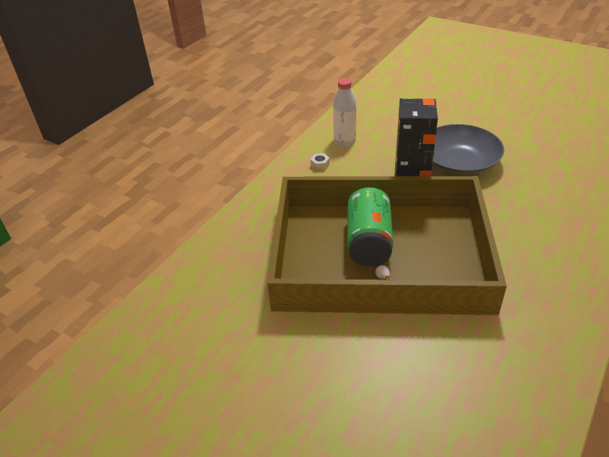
[request] What depth would a depth sensor at the camera report for the jar @ (369, 227) in inches? Leave out the unit.
[reply] 41.7
[request] Is the box @ (416, 136) more than 30 inches from where the picture was taken?
[reply] Yep
[request] What's the depth of the nut @ (320, 161) in this frame in inches? Leave out the unit.
[reply] 52.6
[request] If I'm looking through this camera, how far away is the spot at pixel (385, 180) in inches? Leave out the unit.
[reply] 46.7
[request] Less than 70 inches between the lens and the bowl @ (466, 149)?
[reply] Yep
